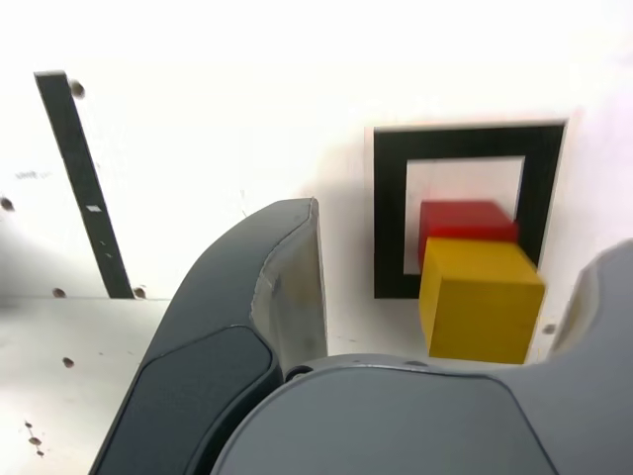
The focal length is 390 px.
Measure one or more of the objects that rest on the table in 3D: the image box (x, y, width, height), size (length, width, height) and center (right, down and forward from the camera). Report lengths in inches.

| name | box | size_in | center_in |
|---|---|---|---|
| red cube | [418, 201, 100, 69] | [1.9, 0.8, 1.6] | [2.9, -0.3, 8.0] |

